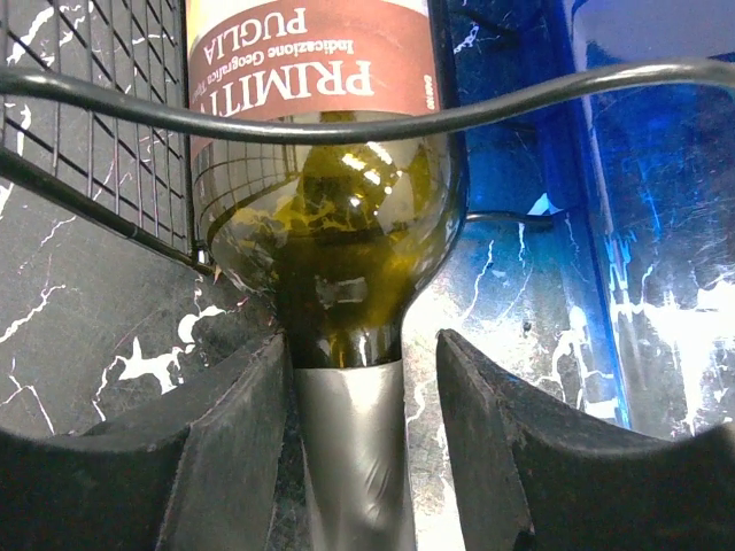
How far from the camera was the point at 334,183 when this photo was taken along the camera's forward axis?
0.098 m

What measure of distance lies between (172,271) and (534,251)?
0.445ft

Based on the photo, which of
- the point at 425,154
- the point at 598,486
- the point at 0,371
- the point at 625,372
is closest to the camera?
the point at 598,486

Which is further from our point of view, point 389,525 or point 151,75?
point 151,75

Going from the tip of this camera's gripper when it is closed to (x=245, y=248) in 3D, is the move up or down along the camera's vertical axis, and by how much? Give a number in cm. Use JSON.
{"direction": "up", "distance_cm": 2.5}

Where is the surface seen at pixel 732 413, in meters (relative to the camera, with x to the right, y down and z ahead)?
(0.084, 0.032, 0.112)

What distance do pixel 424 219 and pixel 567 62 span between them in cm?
7.2

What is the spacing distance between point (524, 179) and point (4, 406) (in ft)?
0.668

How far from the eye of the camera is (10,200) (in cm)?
17.3

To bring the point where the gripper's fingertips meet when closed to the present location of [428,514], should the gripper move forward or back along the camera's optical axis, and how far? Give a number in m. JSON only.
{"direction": "forward", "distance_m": 0.027}

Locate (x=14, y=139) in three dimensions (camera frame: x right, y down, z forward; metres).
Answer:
(-0.125, -0.048, 0.175)

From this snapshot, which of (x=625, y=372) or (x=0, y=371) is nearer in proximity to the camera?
(x=625, y=372)

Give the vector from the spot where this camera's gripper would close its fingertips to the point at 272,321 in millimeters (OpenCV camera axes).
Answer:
(-32, -3, 29)

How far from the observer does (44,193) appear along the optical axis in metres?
0.072

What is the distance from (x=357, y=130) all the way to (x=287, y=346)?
2.54 inches

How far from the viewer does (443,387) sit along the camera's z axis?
0.426ft

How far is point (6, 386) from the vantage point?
16.5 cm

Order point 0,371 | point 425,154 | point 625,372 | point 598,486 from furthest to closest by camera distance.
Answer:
1. point 0,371
2. point 625,372
3. point 425,154
4. point 598,486

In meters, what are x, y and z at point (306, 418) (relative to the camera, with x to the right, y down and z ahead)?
(-0.015, 0.034, 0.118)

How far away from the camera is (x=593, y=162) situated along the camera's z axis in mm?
129

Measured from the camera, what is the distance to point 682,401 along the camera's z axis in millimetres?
115

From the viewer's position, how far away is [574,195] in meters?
0.138

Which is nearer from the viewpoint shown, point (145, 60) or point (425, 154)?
point (425, 154)

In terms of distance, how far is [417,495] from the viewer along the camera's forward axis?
176 millimetres

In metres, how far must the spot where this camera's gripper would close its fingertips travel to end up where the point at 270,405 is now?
0.041

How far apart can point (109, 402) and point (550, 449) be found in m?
0.157

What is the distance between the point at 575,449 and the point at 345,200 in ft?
0.205
